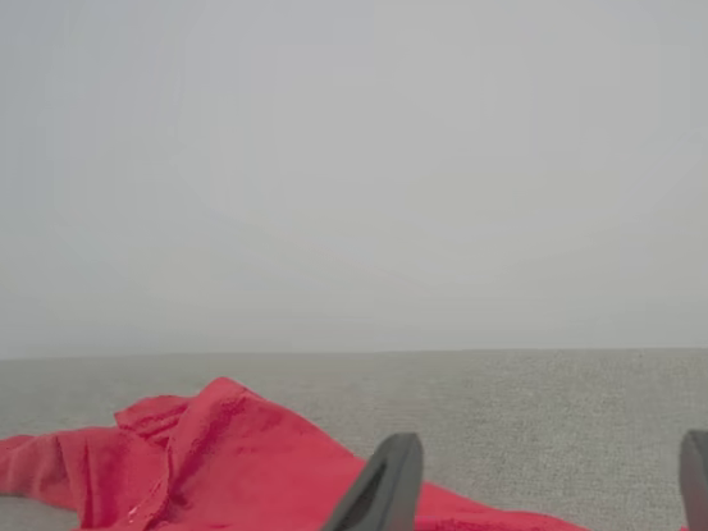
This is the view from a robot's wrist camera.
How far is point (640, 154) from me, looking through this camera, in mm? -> Maybe 484 mm.
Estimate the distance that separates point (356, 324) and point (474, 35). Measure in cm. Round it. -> Estimated: 29 cm.
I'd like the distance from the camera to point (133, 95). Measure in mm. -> Close to 625 mm.
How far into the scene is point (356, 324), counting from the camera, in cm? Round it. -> About 64 cm from the camera.
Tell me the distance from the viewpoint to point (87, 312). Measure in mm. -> Depth: 734 mm.
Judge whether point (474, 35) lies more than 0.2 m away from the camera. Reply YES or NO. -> YES
